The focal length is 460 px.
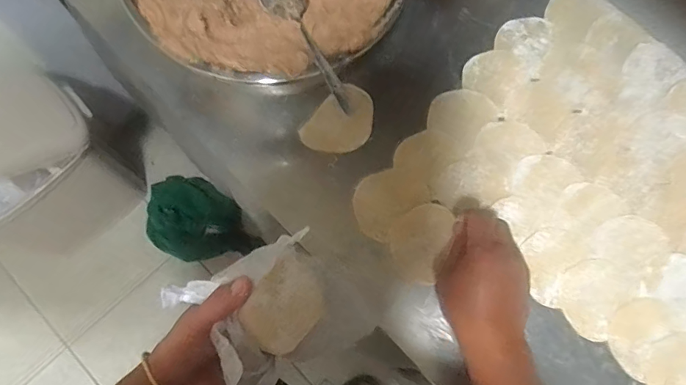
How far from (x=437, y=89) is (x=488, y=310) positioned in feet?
0.877

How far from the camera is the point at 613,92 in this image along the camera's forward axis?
0.556 meters

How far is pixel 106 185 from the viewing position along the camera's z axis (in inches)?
49.66

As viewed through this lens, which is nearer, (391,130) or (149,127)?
(391,130)

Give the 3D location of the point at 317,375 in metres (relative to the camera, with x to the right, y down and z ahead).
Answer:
(-0.067, 0.483, 1.222)

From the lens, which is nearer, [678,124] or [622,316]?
[622,316]

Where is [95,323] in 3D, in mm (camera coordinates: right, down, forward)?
(-688, 365, 1284)

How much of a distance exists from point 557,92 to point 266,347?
0.441 meters

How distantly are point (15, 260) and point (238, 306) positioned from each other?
110.9 centimetres

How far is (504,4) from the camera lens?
22.82 inches

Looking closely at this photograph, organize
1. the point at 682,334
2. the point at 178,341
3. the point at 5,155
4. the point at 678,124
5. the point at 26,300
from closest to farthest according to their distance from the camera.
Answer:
the point at 178,341
the point at 682,334
the point at 678,124
the point at 5,155
the point at 26,300

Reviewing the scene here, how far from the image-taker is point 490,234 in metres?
0.432

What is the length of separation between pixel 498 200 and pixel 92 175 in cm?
109.5

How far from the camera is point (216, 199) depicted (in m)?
1.263

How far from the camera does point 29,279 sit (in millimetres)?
1218

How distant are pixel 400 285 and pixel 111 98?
955 millimetres

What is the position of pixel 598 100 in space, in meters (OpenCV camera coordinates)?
(0.305, -0.110, 0.552)

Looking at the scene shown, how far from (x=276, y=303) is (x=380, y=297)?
0.127 meters

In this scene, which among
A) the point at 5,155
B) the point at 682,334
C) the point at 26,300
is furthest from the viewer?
the point at 26,300

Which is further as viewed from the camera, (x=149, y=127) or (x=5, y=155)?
(x=149, y=127)

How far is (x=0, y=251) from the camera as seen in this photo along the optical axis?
1.174 m

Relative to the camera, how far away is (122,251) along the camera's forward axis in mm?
1302

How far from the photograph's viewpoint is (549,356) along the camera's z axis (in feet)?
1.581
